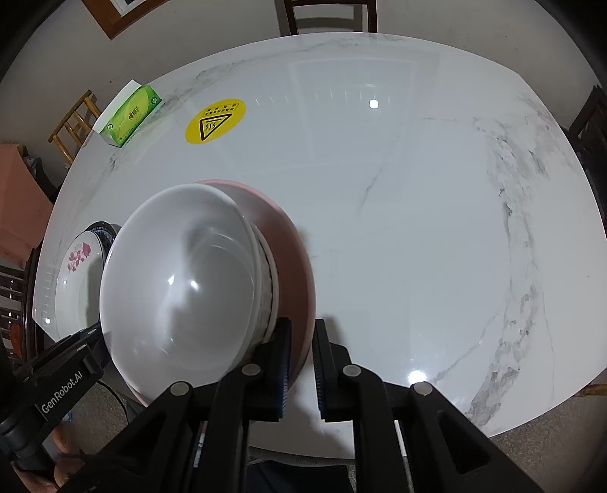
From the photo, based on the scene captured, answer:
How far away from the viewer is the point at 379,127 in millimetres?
219

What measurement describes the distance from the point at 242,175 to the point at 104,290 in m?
0.18

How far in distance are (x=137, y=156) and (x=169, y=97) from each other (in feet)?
0.57

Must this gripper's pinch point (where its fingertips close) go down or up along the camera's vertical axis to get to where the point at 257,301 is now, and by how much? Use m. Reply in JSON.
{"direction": "up", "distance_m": 0.020}

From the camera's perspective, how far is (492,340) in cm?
14.4

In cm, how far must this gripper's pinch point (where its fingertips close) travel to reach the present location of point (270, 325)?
3.3

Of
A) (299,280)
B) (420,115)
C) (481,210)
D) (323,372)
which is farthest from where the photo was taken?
(420,115)

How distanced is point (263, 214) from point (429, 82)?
0.35m

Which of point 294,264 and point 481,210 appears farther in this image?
point 481,210

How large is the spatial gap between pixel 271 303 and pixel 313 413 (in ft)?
0.39

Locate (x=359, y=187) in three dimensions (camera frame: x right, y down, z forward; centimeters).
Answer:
(5.6, -6.9, 20.3)

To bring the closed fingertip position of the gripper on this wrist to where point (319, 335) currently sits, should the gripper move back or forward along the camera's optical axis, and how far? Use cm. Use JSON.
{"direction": "back", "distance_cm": 2.9}

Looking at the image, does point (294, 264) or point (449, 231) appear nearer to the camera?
point (294, 264)

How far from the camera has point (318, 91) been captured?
25.3 cm

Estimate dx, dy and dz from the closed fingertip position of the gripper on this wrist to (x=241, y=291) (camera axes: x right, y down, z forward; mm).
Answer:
(-38, -18, 14)

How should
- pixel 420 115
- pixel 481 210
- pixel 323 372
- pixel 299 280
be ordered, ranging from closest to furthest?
1. pixel 323 372
2. pixel 299 280
3. pixel 481 210
4. pixel 420 115

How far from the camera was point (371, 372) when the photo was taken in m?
0.07

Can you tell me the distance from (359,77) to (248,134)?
0.616 ft

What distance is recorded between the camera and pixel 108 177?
0.30m

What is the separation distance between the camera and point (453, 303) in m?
0.16

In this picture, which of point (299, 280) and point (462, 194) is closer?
point (299, 280)

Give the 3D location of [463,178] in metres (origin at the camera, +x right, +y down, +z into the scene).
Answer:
(0.171, -0.088, 0.187)

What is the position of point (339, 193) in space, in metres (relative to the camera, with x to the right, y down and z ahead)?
(0.037, -0.063, 0.205)

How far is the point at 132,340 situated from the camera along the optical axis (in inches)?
4.57

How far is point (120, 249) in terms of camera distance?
0.12 metres

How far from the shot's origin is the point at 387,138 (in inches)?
8.41
